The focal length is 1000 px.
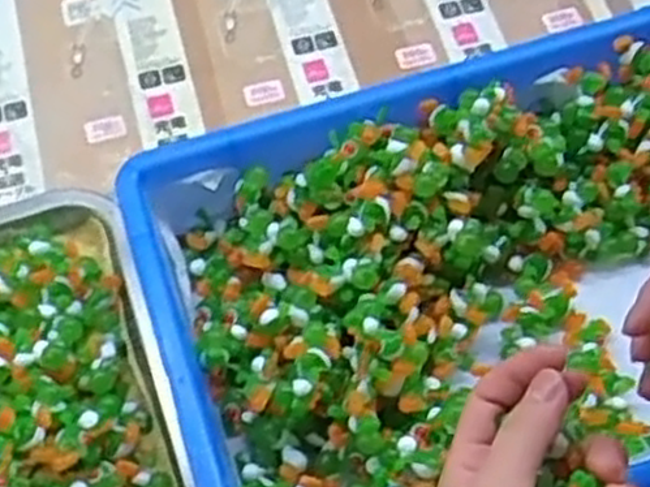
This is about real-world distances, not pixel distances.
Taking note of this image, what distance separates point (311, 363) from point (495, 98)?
17.2 cm

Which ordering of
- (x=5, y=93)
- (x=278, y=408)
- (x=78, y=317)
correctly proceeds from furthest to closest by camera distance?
(x=5, y=93) → (x=78, y=317) → (x=278, y=408)

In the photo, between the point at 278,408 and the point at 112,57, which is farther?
the point at 112,57

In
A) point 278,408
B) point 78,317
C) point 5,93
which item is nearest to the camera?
point 278,408

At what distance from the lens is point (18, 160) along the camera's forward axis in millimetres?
595

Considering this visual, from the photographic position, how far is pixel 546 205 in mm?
517

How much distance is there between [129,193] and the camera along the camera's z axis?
0.505m

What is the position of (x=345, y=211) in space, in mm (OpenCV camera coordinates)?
(11, -16, 501)

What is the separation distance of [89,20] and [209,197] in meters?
0.179

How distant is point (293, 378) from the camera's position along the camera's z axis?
46.3 centimetres

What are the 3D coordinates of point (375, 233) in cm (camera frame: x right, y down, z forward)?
(2.5, -0.5, 49.2)

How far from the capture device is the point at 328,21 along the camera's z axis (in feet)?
2.087

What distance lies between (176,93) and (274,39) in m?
0.070

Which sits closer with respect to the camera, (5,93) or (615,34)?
(615,34)

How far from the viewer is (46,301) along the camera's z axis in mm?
516

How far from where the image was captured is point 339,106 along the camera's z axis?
0.524m

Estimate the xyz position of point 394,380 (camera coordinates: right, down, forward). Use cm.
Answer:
(3.3, 6.5, 46.9)

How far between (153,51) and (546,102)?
0.246 m

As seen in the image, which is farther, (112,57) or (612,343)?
(112,57)

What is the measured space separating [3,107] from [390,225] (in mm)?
265

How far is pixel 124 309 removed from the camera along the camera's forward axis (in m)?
0.523

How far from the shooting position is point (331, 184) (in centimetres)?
50.5

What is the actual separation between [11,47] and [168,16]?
0.099 metres
